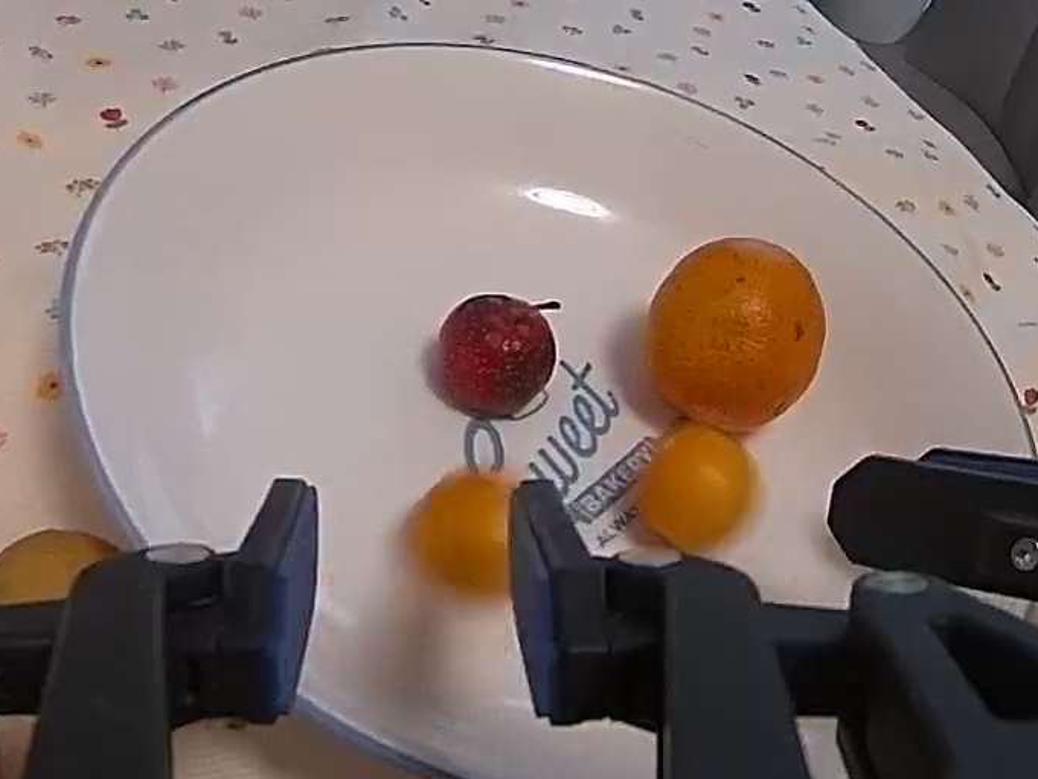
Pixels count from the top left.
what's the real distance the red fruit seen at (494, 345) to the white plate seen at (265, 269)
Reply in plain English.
It comes to 0.05 m.
